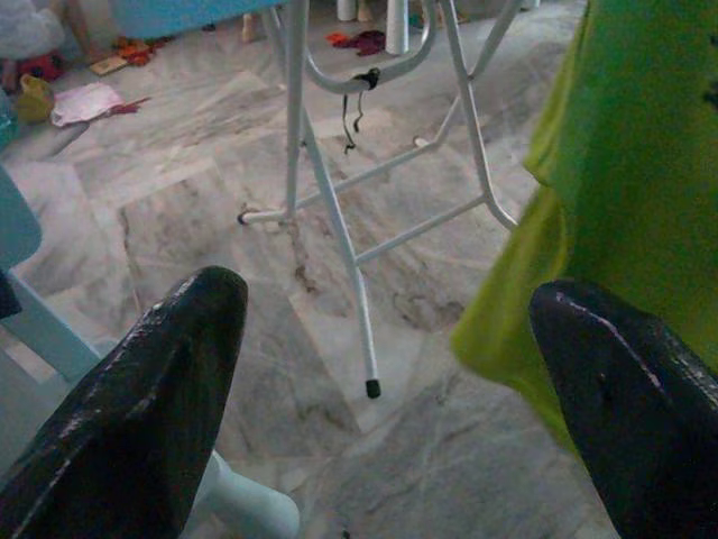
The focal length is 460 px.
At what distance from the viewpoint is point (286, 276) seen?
41.92 inches

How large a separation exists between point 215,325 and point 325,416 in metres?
0.809

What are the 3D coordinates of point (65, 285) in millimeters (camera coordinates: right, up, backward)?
(-735, -42, -1113)

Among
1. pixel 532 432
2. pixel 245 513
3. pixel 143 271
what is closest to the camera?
pixel 245 513

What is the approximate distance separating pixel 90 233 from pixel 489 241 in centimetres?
106.0

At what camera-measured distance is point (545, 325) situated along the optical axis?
0.307 ft

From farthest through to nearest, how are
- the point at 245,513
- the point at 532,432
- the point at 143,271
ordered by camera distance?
1. the point at 143,271
2. the point at 532,432
3. the point at 245,513

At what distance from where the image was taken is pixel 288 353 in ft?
3.060

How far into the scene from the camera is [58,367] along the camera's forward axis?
1.966ft

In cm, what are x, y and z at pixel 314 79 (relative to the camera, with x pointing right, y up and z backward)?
(-8.2, 32.2, -76.8)

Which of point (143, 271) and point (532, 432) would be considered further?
point (143, 271)

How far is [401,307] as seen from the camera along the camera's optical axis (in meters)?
0.982

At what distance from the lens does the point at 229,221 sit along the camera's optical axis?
1.211m

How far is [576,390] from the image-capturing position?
8.1 centimetres

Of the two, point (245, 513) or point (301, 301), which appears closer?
point (245, 513)

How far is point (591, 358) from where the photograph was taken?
0.076 meters

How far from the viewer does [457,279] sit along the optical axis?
3.335 ft

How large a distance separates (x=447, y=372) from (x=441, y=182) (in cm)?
56.7

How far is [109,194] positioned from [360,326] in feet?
3.083

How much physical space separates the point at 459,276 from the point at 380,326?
0.217 m

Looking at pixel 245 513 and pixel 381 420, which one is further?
pixel 381 420

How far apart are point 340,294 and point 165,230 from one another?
541 mm

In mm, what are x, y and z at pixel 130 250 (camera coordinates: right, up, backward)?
(-603, 46, -1171)
